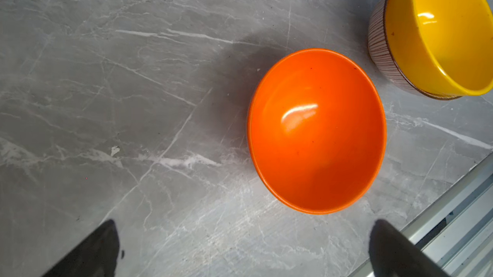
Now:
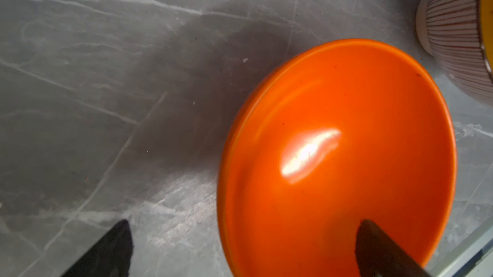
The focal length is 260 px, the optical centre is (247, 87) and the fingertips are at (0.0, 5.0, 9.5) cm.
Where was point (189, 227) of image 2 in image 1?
[224, 175]
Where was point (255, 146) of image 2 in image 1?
[265, 112]
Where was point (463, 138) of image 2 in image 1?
[414, 127]
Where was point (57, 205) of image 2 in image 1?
[149, 152]
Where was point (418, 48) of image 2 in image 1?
[370, 63]
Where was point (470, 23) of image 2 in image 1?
[383, 41]
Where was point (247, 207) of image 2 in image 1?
[262, 146]
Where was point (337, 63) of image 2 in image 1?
[307, 63]
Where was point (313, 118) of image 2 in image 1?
[300, 99]
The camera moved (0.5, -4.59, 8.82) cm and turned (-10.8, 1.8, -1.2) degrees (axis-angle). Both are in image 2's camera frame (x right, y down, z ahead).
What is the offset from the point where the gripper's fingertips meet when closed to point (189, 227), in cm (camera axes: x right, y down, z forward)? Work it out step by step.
In image 1: (224, 175)
Lens distortion: small
With the camera's turn undone = (224, 175) rotated by (10.8, -1.8, 1.2) degrees = (216, 123)
Disparity in y = 123 - 227 = -104 px
Pixels from centre = 123 - 87 = 36 px
Depth = (focal length * move down - pixels from centre * move ahead) / disparity = (260 * (-4.59) - 36 * 8.82) / (-104) = (-1193.4 - 317.52) / (-104) = -1510.92 / (-104) = 14.5 cm
Right of the camera ≈ -3.2 cm
Down from the camera ≈ 7.3 cm
Offset = (right, down, depth) - fingertips = (-3.2, 7.3, 14.5) - (0.0, 5.0, 9.5) = (-3.2, 2.3, 5.0) cm
If I closed now, would that point be between the fingertips? no
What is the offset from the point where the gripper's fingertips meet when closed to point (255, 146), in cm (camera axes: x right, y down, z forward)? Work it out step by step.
In image 1: (265, 112)
Lens distortion: small
With the camera's turn undone = (265, 112) rotated by (10.8, -1.8, 1.2) degrees = (257, 63)
Disparity in y = 63 - 146 = -83 px
Pixels from centre = 63 - 87 = -24 px
Depth = (focal length * move down - pixels from centre * move ahead) / disparity = (260 * (-4.59) - (-24) * 8.82) / (-83) = (-1193.4 - (-211.68)) / (-83) = -981.72 / (-83) = 11.8 cm
Right of the camera ≈ 0.3 cm
Down from the camera ≈ 2.5 cm
Offset = (right, down, depth) - fingertips = (0.3, 2.5, 11.8) - (0.0, 5.0, 9.5) = (0.3, -2.5, 2.3) cm
If I closed now, would that point be between the fingertips? no
